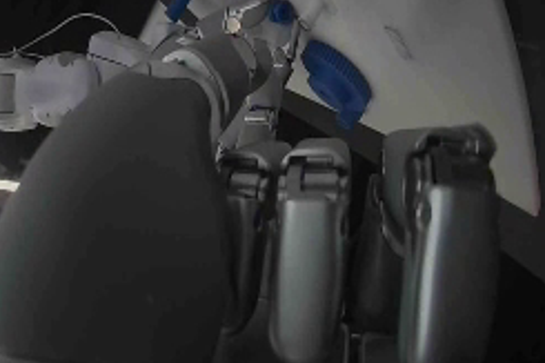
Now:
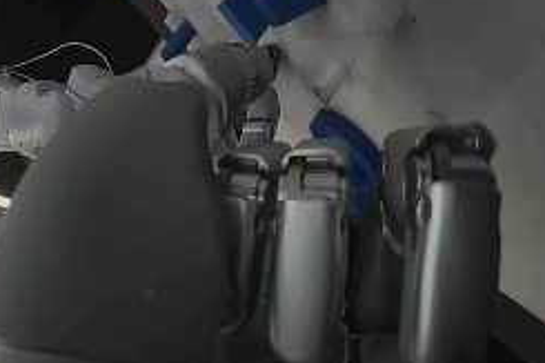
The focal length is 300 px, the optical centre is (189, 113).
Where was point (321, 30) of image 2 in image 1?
out of view
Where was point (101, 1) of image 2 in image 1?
out of view
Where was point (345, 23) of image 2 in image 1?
out of view
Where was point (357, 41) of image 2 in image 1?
out of view
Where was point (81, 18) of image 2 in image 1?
out of view
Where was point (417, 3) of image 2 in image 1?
out of view
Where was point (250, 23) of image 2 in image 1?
out of view
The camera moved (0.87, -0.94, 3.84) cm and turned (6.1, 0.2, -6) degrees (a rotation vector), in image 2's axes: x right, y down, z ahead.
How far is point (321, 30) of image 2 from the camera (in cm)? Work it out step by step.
Same point in image 1: out of view, so can't triangulate
Depth ~ 11.1 cm
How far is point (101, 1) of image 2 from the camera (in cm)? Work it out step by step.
Same point in image 1: out of view, so can't triangulate
Depth ~ 144.8 cm
